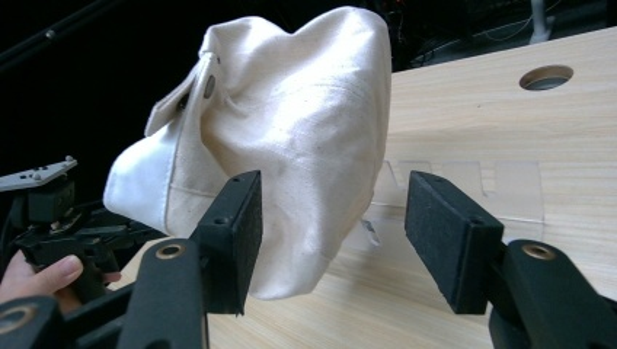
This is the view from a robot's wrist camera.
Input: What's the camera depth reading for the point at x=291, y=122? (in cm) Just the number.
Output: 17.0
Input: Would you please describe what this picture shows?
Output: A cream-coloured fabric item is seen near black gripper jaws above a light wooden surface, with part of a person's hand at the left edge.
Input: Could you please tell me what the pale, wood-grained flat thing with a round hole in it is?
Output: It appears to be a wooden tabletop.
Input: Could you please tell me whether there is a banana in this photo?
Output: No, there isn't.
